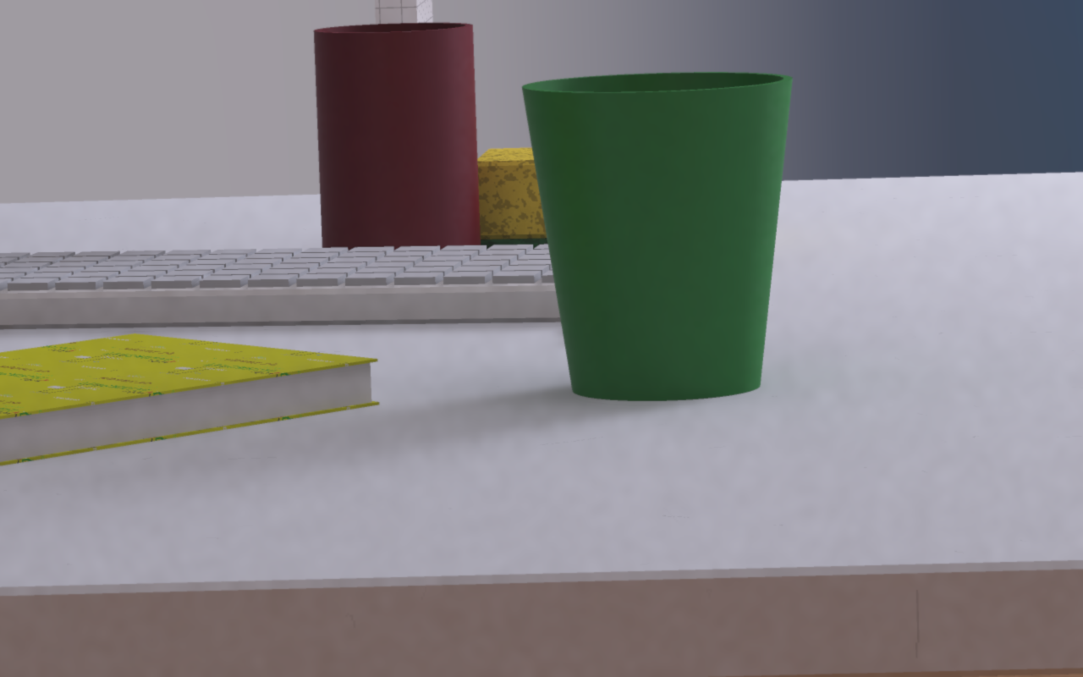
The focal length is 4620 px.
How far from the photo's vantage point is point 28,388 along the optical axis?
148.6 centimetres

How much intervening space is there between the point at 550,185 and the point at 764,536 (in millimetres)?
299

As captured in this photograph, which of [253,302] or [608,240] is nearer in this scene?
[608,240]

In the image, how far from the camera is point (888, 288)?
1.82 metres

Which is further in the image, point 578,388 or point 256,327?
point 256,327

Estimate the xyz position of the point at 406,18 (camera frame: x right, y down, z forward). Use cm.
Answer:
(-11.0, -26.1, 377.5)

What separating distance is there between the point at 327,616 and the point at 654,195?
1.087 feet

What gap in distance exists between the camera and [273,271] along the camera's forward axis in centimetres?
179.4

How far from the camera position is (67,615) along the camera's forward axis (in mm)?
1210

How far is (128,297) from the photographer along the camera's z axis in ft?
5.79

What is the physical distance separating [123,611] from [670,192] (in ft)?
1.15

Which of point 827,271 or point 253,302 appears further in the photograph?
point 827,271

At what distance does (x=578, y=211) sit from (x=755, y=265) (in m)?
0.06

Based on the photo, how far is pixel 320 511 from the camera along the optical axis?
1.32 meters

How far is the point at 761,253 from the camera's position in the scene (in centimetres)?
152.5

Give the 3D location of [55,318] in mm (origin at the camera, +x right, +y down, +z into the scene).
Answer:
(-186, -8, 1772)

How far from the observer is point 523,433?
4.778ft
